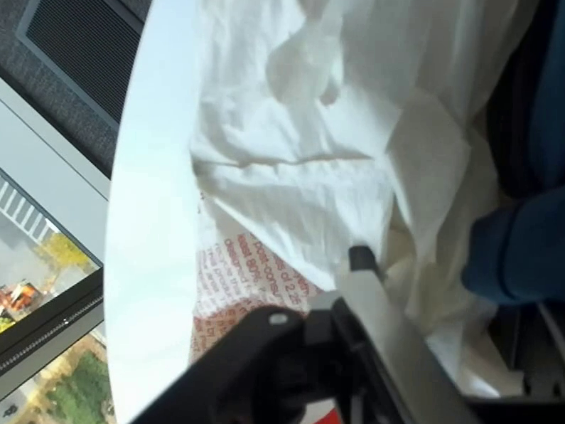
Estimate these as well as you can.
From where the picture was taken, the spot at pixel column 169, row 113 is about 24cm away.
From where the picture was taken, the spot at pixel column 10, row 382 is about 96cm away.
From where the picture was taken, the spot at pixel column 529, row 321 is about 12cm away.
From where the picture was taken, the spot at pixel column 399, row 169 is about 13cm away.
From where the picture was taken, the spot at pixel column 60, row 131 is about 130cm away.
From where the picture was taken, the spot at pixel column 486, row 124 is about 14cm away.
